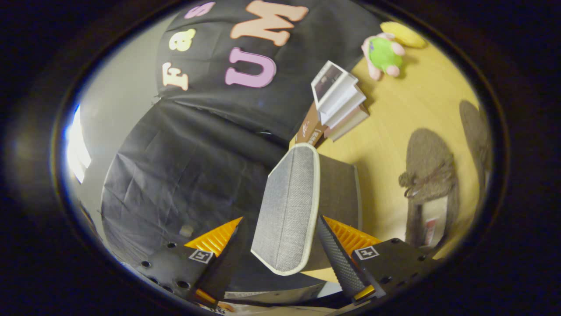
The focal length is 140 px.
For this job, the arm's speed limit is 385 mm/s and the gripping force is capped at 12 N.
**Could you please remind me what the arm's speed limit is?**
It is 385 mm/s.

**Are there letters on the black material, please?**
Yes, there are.

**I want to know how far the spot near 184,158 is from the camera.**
772 millimetres

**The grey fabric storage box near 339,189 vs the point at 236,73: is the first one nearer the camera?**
Yes

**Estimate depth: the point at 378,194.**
252 millimetres

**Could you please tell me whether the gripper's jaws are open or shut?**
The gripper's jaws are apart, with the grey object between them.

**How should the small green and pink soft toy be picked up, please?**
Grip it gently around the middle, so that its soft body isn't squashed more than needed.

